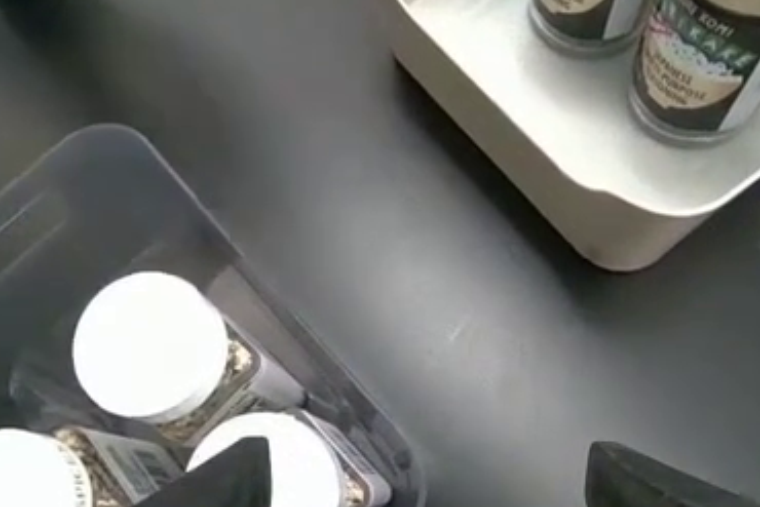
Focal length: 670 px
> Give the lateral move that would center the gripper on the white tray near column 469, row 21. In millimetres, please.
Right by 37 millimetres
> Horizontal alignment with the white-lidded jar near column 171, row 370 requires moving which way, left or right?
Left
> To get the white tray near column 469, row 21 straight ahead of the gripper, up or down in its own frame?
Up
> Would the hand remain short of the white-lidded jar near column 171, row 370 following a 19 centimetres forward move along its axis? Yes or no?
No
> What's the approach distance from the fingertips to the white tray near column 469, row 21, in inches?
10.8 inches
